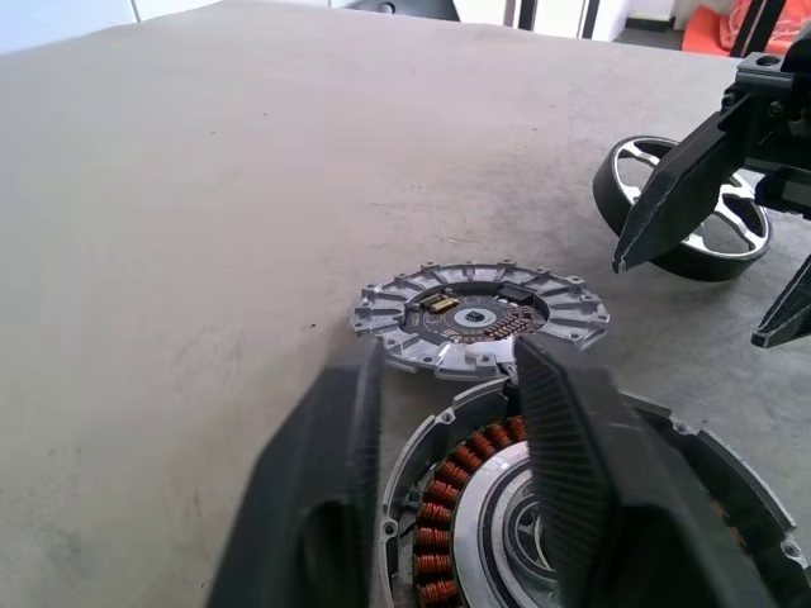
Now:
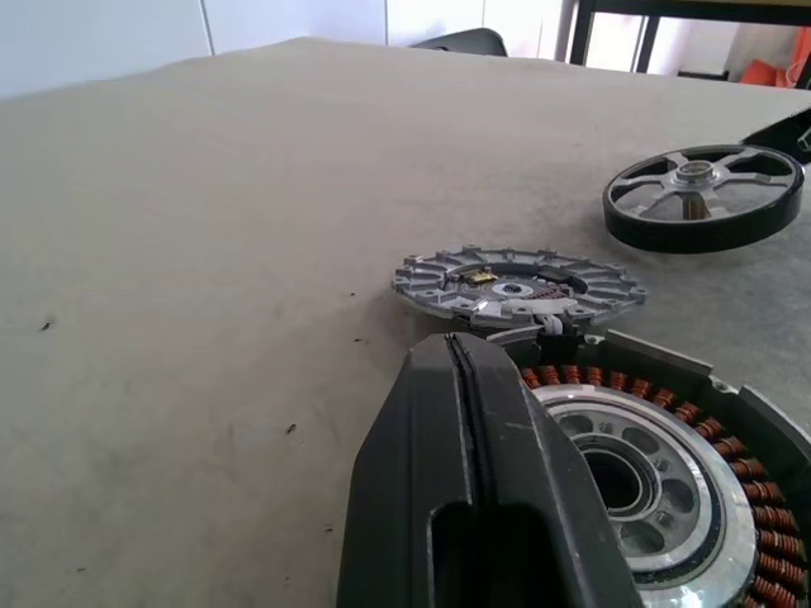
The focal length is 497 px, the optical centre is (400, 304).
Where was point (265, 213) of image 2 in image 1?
[213, 226]
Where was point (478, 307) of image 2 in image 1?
[441, 356]
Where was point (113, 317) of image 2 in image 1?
[56, 366]
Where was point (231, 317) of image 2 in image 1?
[186, 360]
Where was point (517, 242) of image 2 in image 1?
[478, 252]
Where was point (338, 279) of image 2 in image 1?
[298, 306]
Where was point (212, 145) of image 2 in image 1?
[148, 140]
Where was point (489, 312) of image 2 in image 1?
[453, 361]
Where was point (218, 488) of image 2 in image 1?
[190, 570]
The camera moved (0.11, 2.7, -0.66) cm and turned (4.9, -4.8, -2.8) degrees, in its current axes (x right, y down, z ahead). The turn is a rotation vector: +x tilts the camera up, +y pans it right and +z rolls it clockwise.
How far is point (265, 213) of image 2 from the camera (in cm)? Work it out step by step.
Same point in image 1: (213, 226)
Lens distortion: small
With the camera's turn undone = (213, 226) rotated by (-4.9, 4.8, 2.8) degrees = (264, 263)
Parallax in y = 263 - 213 = 50 px
Pixels from centre = 263 - 304 = -41 px
Depth = (focal length * move down - pixels from centre * move ahead) / parallax = (497 * 2.7 - (-41) * (-0.66)) / 50 = (1341.9 - 27.06) / 50 = 1314.84 / 50 = 26.3 cm
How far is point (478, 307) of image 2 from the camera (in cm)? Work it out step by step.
Same point in image 1: (441, 356)
Lens distortion: small
With the camera's turn undone = (441, 356) rotated by (-4.9, 4.8, 2.8) degrees = (480, 403)
Parallax in y = 403 - 307 = 96 px
Pixels from centre = 403 - 304 = 99 px
Depth = (focal length * move down - pixels from centre * move ahead) / parallax = (497 * 2.7 - 99 * (-0.66)) / 96 = (1341.9 - (-65.34)) / 96 = 1407.24 / 96 = 14.7 cm
